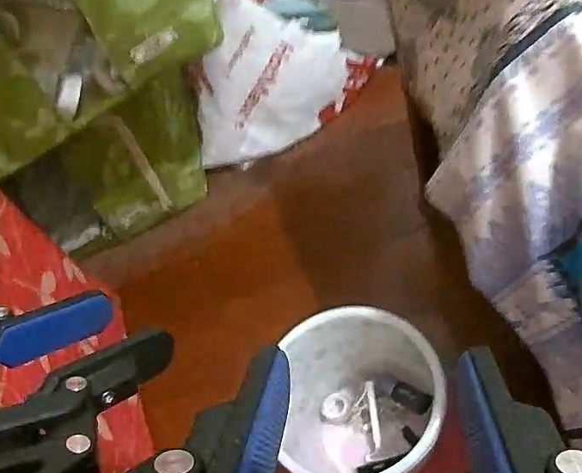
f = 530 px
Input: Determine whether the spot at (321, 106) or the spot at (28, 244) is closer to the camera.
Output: Closer: the spot at (28, 244)
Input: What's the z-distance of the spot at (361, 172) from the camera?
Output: Around 88.8 centimetres.
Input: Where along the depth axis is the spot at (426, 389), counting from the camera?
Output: Somewhere near 56.5 centimetres.
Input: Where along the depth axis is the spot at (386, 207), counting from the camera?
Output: The camera is 83.5 centimetres from the spot at (386, 207).
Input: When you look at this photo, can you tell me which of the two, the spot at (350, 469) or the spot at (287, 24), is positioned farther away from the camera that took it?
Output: The spot at (287, 24), by depth.
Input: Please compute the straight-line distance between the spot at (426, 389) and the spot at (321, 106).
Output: That's roughly 55.8 centimetres.
